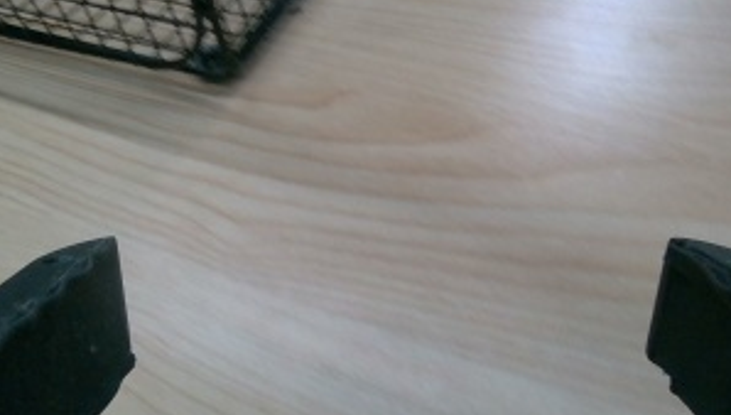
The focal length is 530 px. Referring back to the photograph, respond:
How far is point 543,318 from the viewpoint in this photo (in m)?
0.143

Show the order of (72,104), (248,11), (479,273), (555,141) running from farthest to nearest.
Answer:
(248,11) > (72,104) > (555,141) > (479,273)

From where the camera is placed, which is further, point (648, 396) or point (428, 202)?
point (428, 202)

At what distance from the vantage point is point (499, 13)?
22.2cm

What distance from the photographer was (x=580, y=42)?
8.22 inches

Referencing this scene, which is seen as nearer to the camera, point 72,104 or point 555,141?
point 555,141

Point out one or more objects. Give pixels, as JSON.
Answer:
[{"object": "basket", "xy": [202, 47]}]

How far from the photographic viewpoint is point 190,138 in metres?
0.188

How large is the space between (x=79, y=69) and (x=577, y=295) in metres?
0.203

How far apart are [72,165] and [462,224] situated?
13.5 centimetres

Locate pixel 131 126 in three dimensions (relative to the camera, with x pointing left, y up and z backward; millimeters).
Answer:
(86, 30, -193)

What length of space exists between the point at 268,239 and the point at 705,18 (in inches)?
7.42

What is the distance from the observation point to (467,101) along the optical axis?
19.3 centimetres

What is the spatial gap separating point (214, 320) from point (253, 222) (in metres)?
0.034

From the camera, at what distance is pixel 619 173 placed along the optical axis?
171mm

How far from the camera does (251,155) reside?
18.2 centimetres

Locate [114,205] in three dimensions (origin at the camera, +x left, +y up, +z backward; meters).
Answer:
(0.083, 0.001, -0.172)

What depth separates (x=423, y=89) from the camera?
0.647 feet
